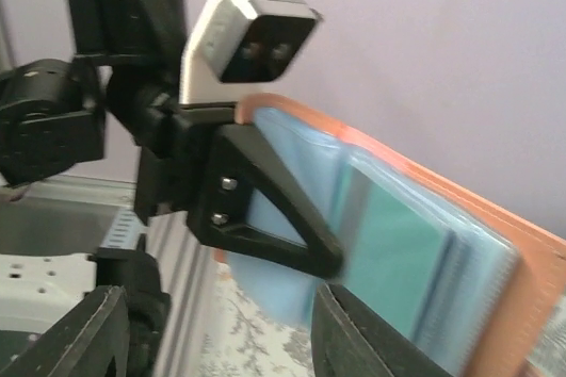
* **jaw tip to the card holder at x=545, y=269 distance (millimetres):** 97
